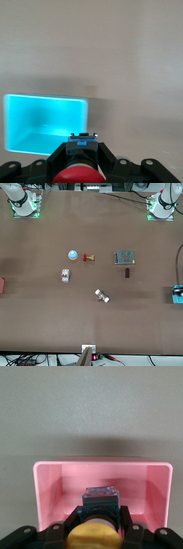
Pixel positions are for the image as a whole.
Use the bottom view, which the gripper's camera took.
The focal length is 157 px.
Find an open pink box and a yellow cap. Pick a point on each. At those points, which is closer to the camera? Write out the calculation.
Open pink box: pixel (160, 482), depth: about 19.1 cm
Yellow cap: pixel (93, 538), depth: about 10.1 cm
Depths: 10.1 < 19.1
Answer: yellow cap
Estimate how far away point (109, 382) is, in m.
0.212
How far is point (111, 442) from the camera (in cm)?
22.8
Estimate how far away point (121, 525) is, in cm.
13.4
